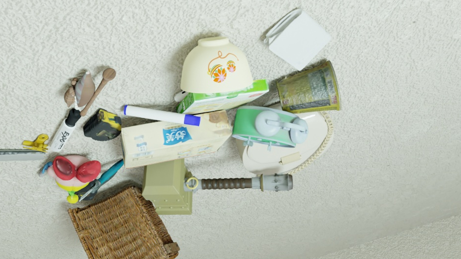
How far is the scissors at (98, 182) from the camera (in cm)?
100.0
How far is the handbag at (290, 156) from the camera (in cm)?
102.8
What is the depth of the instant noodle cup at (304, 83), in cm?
87.9
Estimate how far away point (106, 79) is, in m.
0.721
